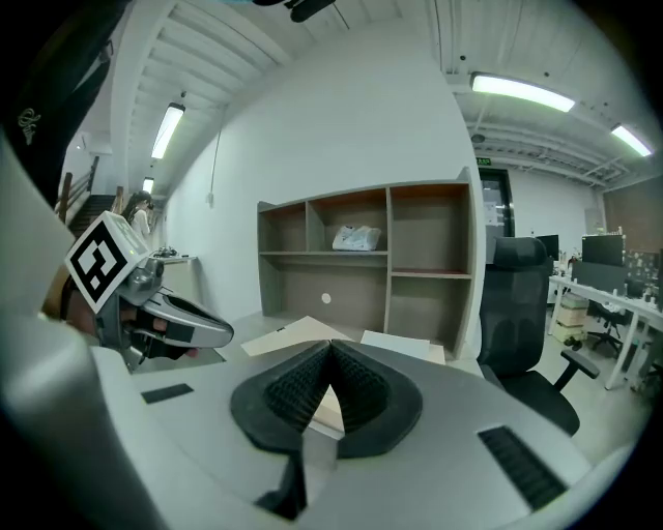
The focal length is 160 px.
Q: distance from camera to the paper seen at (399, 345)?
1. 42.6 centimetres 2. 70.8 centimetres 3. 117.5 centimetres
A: 1
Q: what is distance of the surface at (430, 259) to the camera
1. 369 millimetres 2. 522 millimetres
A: 2
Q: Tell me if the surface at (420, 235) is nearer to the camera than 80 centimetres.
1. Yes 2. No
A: 1
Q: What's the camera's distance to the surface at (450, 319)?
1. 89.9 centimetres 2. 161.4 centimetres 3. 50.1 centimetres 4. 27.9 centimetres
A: 3
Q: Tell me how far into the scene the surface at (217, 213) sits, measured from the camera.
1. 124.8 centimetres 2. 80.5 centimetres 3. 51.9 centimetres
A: 1
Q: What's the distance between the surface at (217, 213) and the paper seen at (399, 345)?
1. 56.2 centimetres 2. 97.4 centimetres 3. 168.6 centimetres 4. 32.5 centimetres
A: 3
